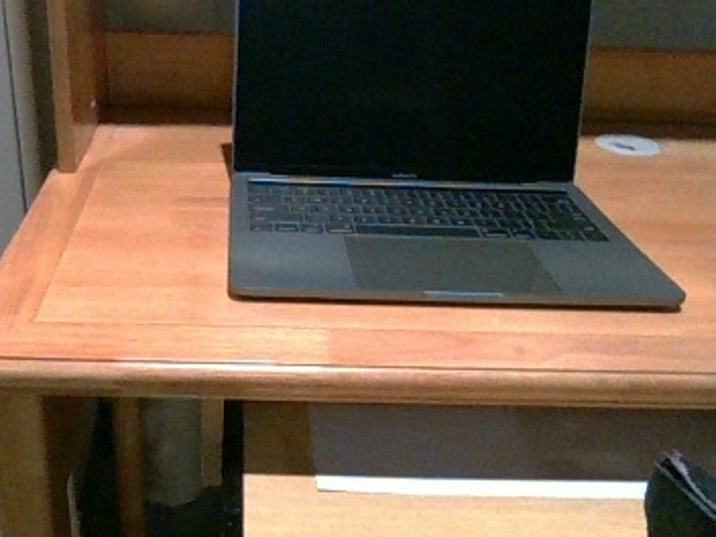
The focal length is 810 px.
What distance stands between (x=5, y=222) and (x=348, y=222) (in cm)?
34.4

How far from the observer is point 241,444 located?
1.523ft

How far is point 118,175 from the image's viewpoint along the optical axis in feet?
2.025

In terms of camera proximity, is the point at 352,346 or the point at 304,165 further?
the point at 304,165

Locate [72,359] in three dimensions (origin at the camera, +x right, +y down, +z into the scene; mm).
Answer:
(-144, 45, 394)

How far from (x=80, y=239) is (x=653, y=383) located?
35.5cm

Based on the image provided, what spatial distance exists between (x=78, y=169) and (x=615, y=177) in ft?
1.445

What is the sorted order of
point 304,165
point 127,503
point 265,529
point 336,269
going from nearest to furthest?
point 265,529 < point 336,269 < point 304,165 < point 127,503

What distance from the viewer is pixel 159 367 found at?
39.6cm

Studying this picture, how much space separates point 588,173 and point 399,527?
41.1 cm

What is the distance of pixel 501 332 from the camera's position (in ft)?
1.502

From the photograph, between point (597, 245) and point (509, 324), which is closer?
point (509, 324)

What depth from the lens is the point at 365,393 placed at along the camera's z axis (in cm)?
40.5

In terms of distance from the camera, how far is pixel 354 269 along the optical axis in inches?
20.00

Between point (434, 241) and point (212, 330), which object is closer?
point (212, 330)

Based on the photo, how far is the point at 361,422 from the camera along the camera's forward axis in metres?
0.484

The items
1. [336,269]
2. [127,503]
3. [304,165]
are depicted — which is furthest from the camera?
[127,503]

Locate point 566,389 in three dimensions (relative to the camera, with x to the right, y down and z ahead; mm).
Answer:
(104, 61, 424)

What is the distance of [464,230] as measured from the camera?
1.889 ft

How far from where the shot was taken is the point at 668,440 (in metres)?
0.499

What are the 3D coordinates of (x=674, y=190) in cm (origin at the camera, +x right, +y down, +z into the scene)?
(25.4, -6.2, 70.1)

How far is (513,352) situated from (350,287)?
0.102m

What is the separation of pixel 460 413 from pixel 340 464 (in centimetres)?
9.0
